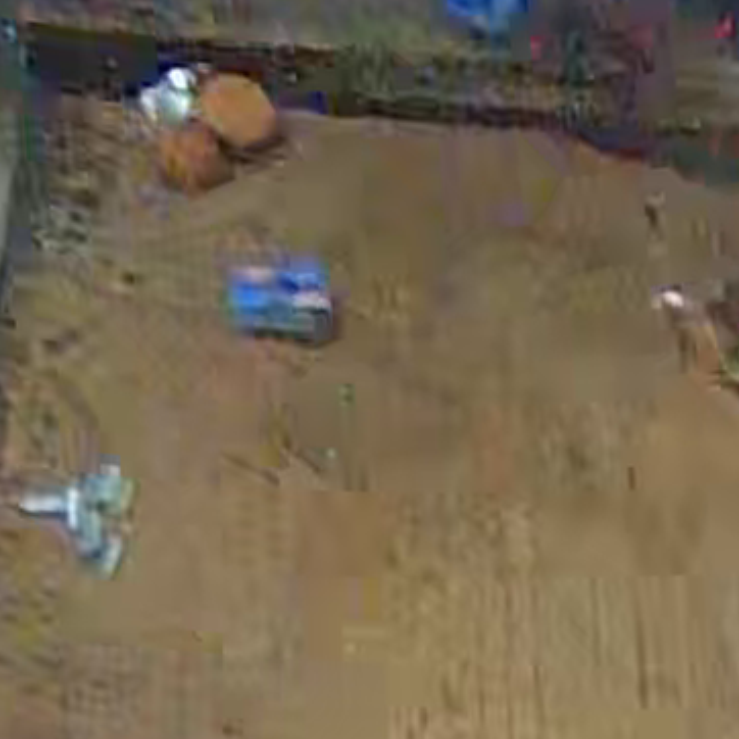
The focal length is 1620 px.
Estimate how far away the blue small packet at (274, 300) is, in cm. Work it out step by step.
Edges: (225, 299), (333, 299)
Real size: about 6.9 cm
Size in the image = 333 - 225 = 108 px
Depth = focal length * real size / size in the image = 1620 * 6.9 / 108 = 103.5 cm
